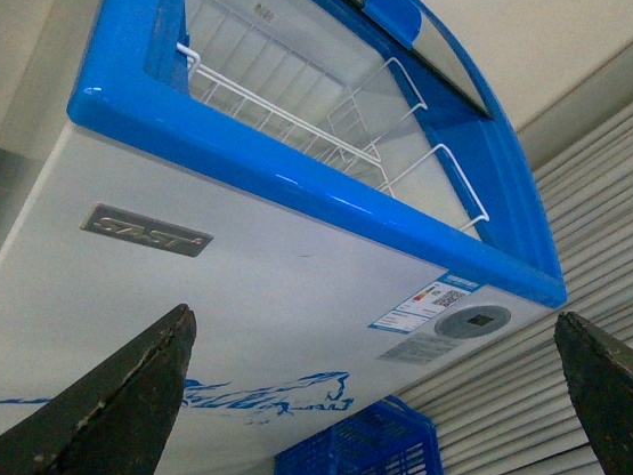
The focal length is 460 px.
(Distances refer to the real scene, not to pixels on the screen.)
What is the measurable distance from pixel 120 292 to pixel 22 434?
0.830 feet

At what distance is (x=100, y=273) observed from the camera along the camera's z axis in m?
0.281

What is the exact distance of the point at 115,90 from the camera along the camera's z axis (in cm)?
19.2

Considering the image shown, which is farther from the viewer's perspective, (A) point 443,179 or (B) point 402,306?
(A) point 443,179

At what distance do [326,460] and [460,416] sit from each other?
406 mm

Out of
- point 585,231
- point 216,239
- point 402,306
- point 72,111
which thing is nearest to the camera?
point 72,111

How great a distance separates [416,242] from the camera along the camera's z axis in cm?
33.7

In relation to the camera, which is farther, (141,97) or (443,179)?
(443,179)

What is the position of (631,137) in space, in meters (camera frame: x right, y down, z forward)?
(0.722, -0.229, 1.003)

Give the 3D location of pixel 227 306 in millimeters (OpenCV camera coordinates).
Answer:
(-68, 53, 351)

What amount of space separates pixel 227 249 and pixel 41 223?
10.2cm

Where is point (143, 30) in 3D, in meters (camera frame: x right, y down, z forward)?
(-0.084, -0.100, 0.220)

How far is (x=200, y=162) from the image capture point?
0.740 feet

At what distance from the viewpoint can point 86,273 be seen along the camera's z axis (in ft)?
0.909

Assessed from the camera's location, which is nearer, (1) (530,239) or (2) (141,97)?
(2) (141,97)

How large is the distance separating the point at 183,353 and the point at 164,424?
0.014 meters

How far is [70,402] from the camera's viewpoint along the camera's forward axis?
0.071 m

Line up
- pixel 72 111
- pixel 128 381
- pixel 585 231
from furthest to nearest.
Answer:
pixel 585 231 > pixel 72 111 > pixel 128 381

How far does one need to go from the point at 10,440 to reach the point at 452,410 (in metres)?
1.159

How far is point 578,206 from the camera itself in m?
1.028

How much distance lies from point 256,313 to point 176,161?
18.1cm

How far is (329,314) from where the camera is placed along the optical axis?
402 mm

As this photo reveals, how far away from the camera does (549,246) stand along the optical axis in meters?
0.541
